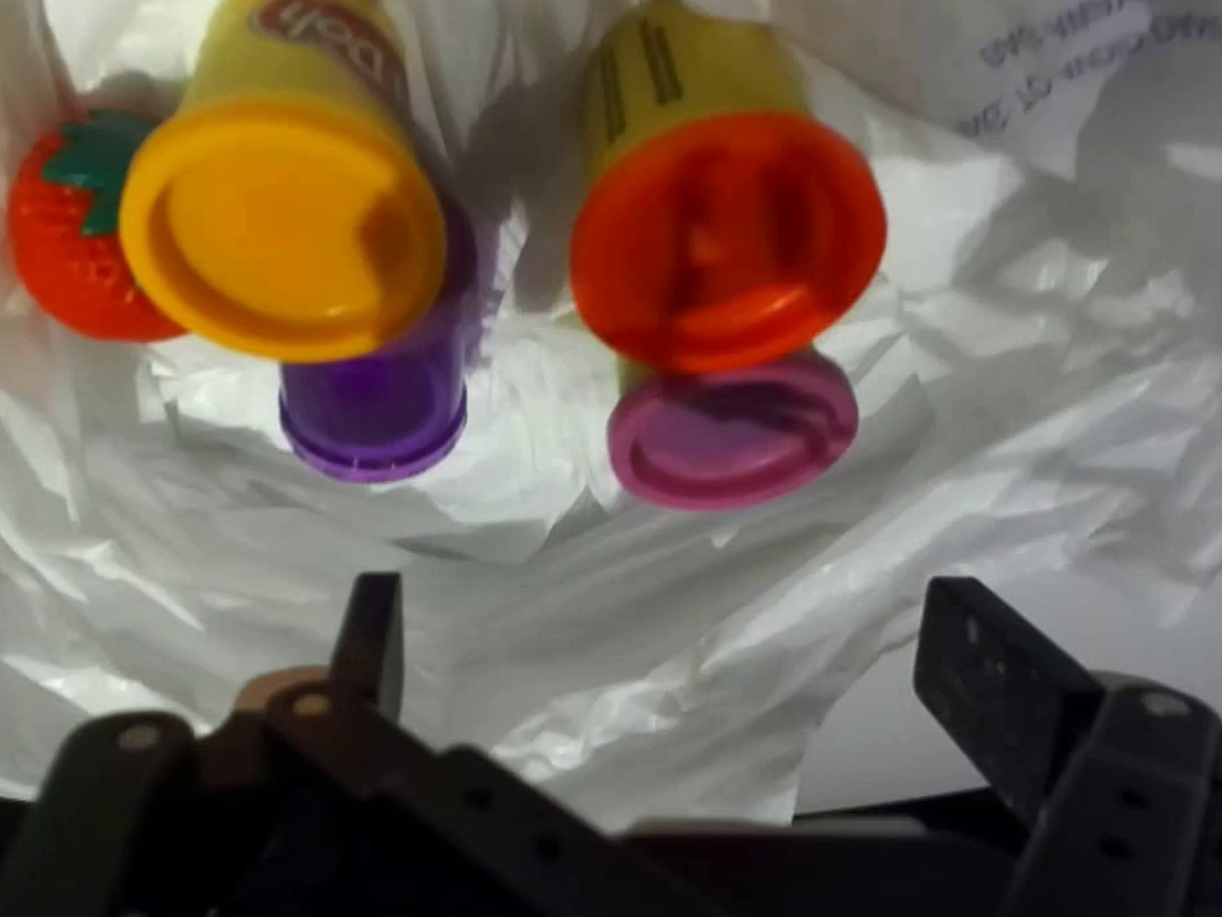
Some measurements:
Ignore everything else; how wide is the red-topped tub at column 727, row 225 (m)?

0.045

What's the physical length of the red-topped tub at column 727, row 225 (m)?

0.066

Please determine how far apart the strawberry at column 77, row 239 and the orange-lidded tub at column 281, row 206 are. Give it in m.

0.049

Of the red-topped tub at column 727, row 225 and the pink-lidded tub at column 734, row 436, which sits deeper in the scene?

pink-lidded tub

Which of these is closer to the viewer: the purple tub at column 373, row 406 or the strawberry?

strawberry

